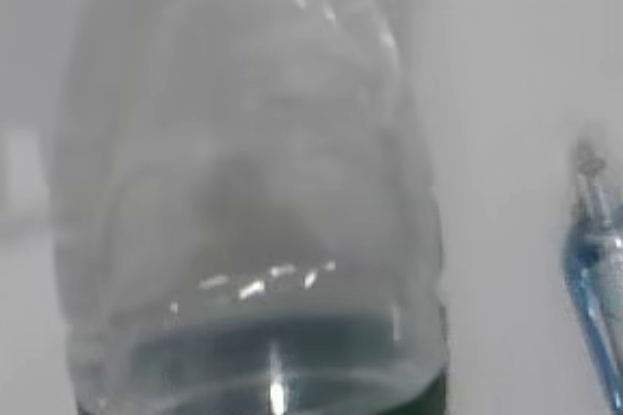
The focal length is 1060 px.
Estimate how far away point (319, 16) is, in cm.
18.5
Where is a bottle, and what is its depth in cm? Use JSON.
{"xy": [249, 223], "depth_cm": 19.1}
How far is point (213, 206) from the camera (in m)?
0.189
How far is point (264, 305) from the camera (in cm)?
15.3
